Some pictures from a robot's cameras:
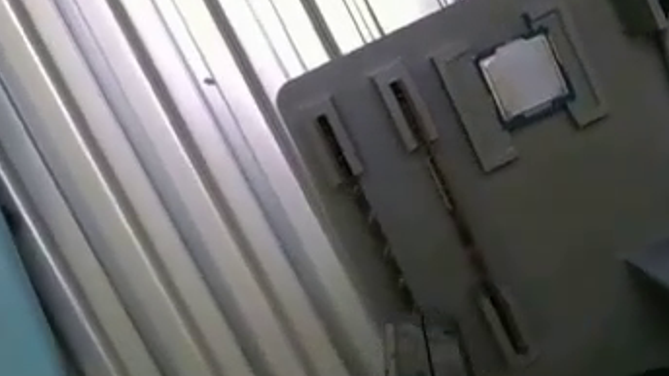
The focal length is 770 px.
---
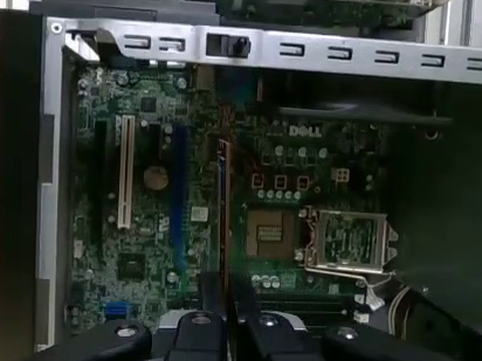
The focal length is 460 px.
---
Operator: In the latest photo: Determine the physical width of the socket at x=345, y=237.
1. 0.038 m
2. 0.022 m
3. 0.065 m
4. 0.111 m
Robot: 3. 0.065 m
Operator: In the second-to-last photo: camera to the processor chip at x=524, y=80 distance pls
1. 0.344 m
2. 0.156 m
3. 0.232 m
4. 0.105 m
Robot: 1. 0.344 m
